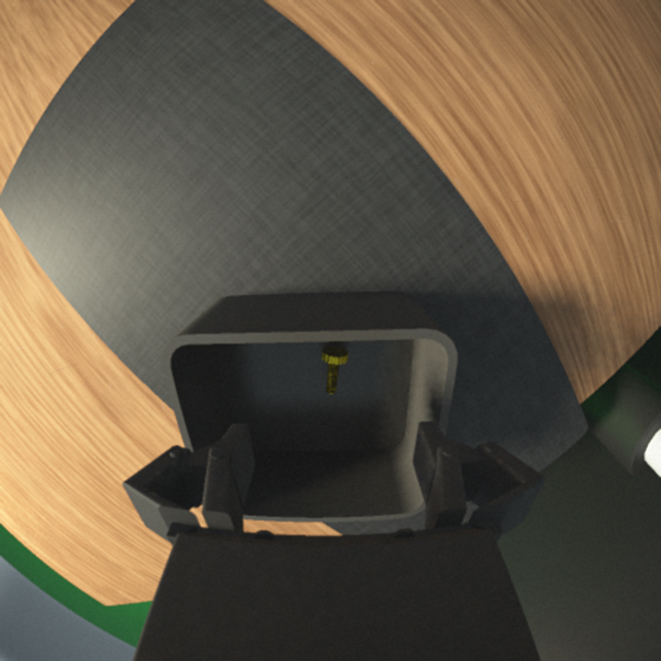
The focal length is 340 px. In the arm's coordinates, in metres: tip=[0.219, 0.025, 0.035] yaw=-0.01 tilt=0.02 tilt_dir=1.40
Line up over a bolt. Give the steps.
Bolt: at (333, 359)
Where the gripper would land: (332, 370)
Error right in the picture ≈ 0.000 m
Error up in the picture ≈ 0.009 m
Picture right, in the arm's axes = (cos(yaw), sin(yaw)) = (cos(-0.01), sin(-0.01)) = (1.000, -0.010)
Picture up, in the arm's axes = (-sin(yaw), cos(yaw)) = (0.010, 1.000)
Move = error right × picture right + error up × picture up = 0.000 × (1.000, -0.010) + 0.009 × (0.010, 1.000) = (0.000, 0.009) m
New position = tip + move = (0.219, 0.025) + (0.000, 0.009) = (0.219, 0.034) m
Length of the move = √(0.000² + 0.009²) = 0.009 m
Already lined up (within 0.02 m)? 0.009 < 0.02, so yes
